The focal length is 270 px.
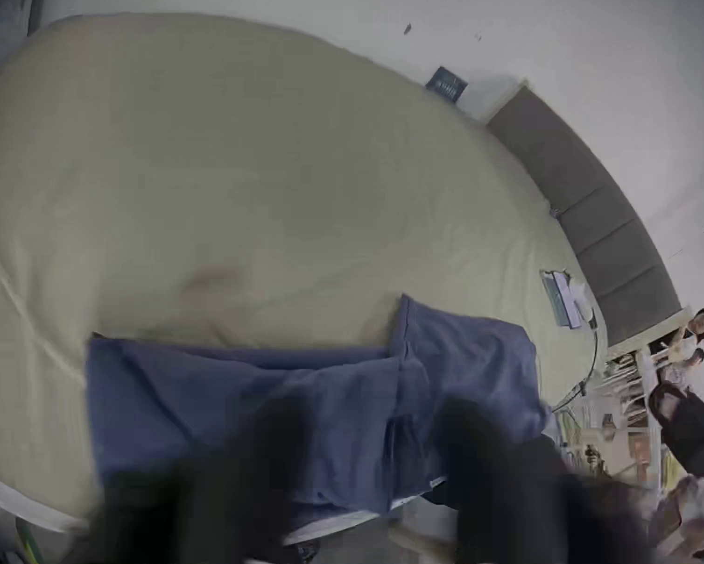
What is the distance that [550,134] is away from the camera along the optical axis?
740mm

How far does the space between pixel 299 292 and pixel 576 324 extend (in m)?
0.690

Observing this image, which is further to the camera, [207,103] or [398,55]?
[398,55]

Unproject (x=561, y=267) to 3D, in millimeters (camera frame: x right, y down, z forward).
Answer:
(597, -40, 598)

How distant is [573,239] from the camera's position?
2.208ft

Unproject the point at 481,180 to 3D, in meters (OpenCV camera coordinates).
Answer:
(0.313, -0.252, 0.567)

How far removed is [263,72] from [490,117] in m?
1.128

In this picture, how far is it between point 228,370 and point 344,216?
0.656ft

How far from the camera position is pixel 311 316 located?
8.46 inches

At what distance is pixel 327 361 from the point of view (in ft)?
0.631

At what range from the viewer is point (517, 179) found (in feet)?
2.412

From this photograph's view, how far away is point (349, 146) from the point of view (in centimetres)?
35.7

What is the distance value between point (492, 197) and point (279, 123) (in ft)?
1.622

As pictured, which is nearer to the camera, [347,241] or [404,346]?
[404,346]

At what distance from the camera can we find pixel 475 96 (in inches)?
37.98

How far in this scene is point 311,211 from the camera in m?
0.266

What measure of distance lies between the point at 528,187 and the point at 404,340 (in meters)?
0.859

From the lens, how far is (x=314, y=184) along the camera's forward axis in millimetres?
287

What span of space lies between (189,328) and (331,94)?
0.475m

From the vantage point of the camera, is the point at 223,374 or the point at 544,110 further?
the point at 544,110

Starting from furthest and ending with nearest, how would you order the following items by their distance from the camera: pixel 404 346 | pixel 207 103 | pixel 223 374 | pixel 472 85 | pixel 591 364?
pixel 472 85
pixel 591 364
pixel 207 103
pixel 404 346
pixel 223 374

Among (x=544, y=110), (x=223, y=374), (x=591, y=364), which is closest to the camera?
(x=223, y=374)

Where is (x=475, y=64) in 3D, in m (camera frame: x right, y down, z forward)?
(0.520, -0.965, 0.819)
